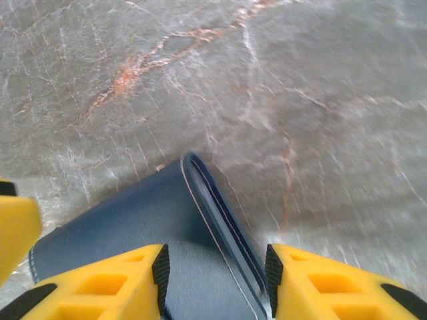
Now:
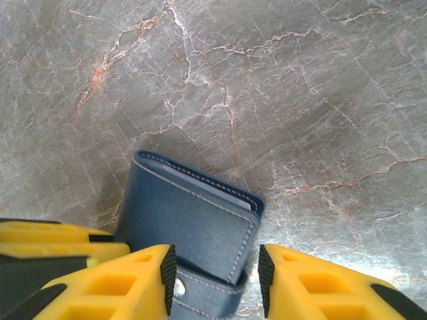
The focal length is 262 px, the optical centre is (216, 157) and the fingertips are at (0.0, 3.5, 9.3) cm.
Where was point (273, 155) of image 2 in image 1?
[330, 232]
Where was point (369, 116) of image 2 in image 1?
out of view
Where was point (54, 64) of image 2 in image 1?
[68, 48]
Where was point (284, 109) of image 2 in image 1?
[358, 185]
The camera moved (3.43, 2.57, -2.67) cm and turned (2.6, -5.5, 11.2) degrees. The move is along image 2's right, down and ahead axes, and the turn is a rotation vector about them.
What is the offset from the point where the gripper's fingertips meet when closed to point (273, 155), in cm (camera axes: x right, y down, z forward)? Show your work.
In image 1: (330, 232)
Lens distortion: small
Without the rotation = (330, 232) rotated by (-2.6, 5.5, -11.2) degrees = (378, 221)
Disparity in x = 378 - 273 = 105 px
Pixels from centre = 378 - 216 = 162 px
Depth = (focal length * move right - pixels from centre * move ahead) / disparity = (262 * 3.43 - 162 * (-2.67)) / 105 = (898.66 - (-432.54)) / 105 = 1331.2 / 105 = 12.7 cm
Right of the camera = (x - centre x) * depth / focal length = (273 - 216) * 12.7 / 262 = 2.8 cm
Down from the camera = (y - centre y) * depth / focal length = (155 - 157) * 12.7 / 262 = -0.1 cm
From the fingertips = (right, down, depth) - fingertips = (2.8, -0.1, 12.7) - (0.0, 3.5, 9.3) = (2.8, -3.6, 3.4) cm
If I closed now, would that point be between the fingertips? no
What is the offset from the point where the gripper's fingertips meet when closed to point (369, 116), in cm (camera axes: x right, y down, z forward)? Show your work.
In image 1: out of view, so can't triangulate
Estimated depth: about 10.9 cm
Right of the camera = (x - centre x) * depth / focal length = (369 - 216) * 10.9 / 262 = 6.4 cm
Down from the camera = (y - centre y) * depth / focal length = (116 - 157) * 10.9 / 262 = -1.7 cm
From the fingertips = (right, down, depth) - fingertips = (6.4, -1.7, 10.9) - (0.0, 3.5, 9.3) = (6.4, -5.2, 1.6) cm
If I closed now, would that point be between the fingertips? no
